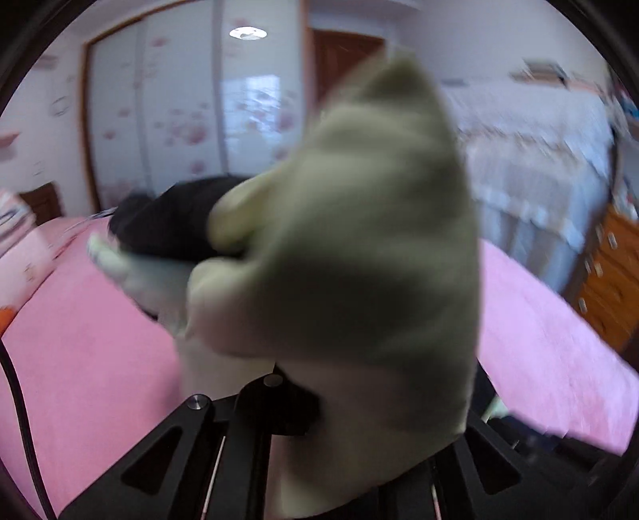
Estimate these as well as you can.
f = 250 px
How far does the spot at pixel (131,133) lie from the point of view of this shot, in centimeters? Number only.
138.8
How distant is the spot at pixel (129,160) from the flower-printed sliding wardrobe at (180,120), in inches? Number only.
23.2
